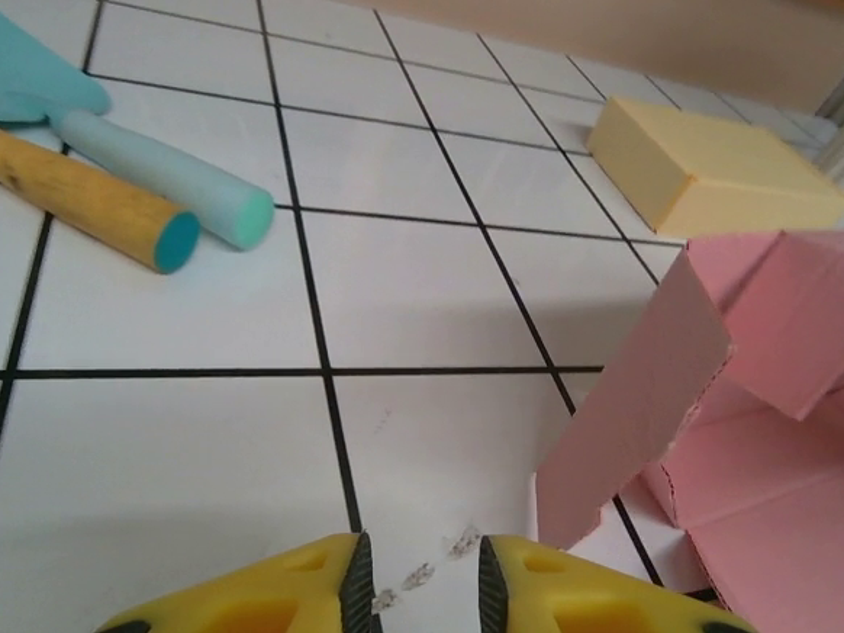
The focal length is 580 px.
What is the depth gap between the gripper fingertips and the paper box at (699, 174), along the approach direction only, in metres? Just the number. 0.286
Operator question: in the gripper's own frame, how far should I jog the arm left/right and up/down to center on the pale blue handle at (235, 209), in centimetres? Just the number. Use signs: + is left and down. +7.3, -2.3
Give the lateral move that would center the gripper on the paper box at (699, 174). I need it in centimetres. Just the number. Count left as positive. -16.6
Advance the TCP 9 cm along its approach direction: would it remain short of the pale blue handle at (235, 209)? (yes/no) yes
